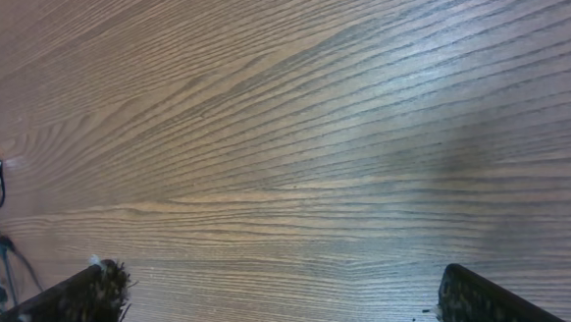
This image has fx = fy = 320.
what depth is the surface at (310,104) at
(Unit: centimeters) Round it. Estimated at 27cm.
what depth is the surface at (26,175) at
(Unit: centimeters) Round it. Estimated at 48cm.
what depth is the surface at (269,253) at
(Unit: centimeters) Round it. Estimated at 32cm.
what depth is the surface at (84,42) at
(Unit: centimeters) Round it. Estimated at 38cm.
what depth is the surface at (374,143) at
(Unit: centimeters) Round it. Estimated at 25cm.
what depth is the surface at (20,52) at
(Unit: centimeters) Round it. Estimated at 44cm.
